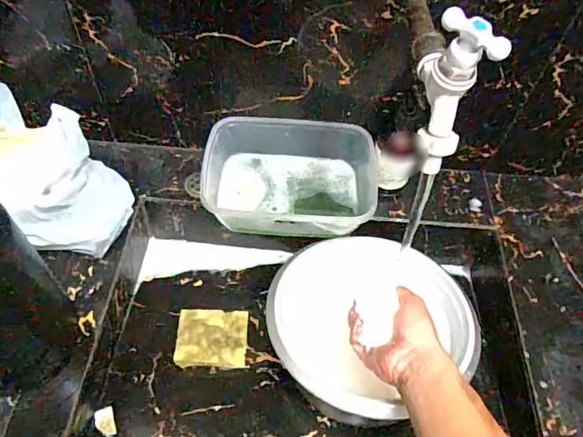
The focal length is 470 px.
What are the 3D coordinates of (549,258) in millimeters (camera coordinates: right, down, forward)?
(366, 56, 674)

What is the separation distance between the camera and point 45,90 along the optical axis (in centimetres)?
66.1

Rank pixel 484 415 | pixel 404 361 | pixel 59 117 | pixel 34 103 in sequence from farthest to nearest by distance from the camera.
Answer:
1. pixel 34 103
2. pixel 59 117
3. pixel 404 361
4. pixel 484 415

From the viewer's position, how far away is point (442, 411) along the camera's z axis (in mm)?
417

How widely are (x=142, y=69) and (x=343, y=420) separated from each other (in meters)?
0.534

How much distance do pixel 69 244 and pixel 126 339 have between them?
0.541 ft

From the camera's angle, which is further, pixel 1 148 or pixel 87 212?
pixel 87 212

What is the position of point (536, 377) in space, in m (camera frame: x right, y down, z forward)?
(0.299, 0.193, 0.579)

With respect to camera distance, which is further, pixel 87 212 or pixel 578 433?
pixel 87 212

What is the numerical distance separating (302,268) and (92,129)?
381 mm

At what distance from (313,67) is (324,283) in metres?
0.281

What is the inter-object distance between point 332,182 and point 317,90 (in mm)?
140

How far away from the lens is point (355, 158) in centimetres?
71.3

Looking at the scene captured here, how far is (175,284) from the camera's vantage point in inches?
29.18

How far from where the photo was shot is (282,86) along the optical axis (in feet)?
2.079

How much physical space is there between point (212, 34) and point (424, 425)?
1.605ft

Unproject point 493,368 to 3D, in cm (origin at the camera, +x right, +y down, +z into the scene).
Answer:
(29.5, 21.9, 69.5)

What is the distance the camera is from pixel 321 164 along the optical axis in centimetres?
72.3

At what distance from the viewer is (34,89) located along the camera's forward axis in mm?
659

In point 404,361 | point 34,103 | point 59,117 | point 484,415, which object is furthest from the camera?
point 34,103

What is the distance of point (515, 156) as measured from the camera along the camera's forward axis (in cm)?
71.5

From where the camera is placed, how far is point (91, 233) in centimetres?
62.5

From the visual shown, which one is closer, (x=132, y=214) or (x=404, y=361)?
(x=404, y=361)
